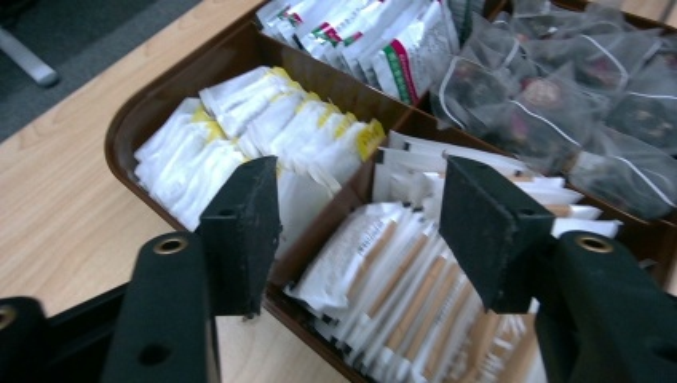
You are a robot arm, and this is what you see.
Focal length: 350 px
What distance is point (409, 318) from the camera at? Tell me briefly.
Answer:
13.7 centimetres from the camera.
What distance is point (192, 284) from the camera at? Tell me briefly.
Answer:
6.2 centimetres from the camera.
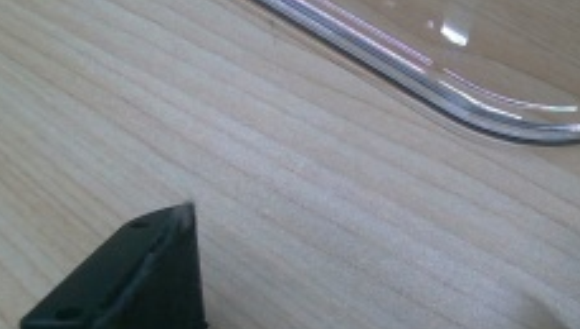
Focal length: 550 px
What distance is point (300, 29) from the camera at? Tell me briefly.
Answer:
14.8 centimetres from the camera.
What distance is point (568, 158) from the camera at? Tell me briefly.
Answer:
12.5 centimetres from the camera.
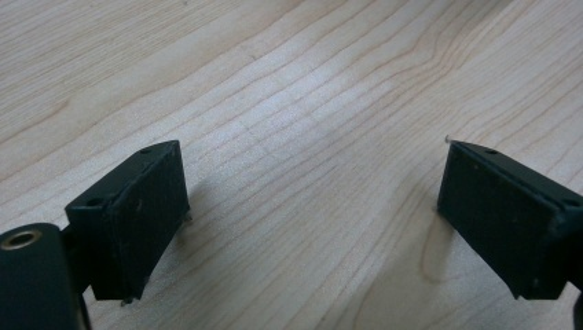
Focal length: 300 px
What distance is point (112, 14) from the camera at? Tell me briefly.
Answer:
13.3 centimetres from the camera.
What distance is point (264, 209) from the camera at? Tell me briefly.
Answer:
9.9 centimetres from the camera.
